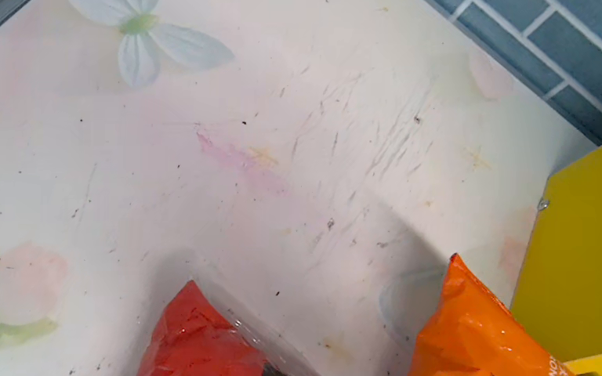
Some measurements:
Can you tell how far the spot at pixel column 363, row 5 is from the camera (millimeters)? It's roughly 491 mm from the lens.
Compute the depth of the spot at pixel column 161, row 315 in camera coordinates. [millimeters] Approximately 298 mm.
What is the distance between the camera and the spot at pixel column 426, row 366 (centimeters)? It's about 30.1 cm away.
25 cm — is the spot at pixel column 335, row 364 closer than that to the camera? no
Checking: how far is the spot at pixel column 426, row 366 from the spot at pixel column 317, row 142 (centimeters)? That's roughly 17.4 cm.
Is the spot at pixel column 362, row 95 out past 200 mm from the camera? yes
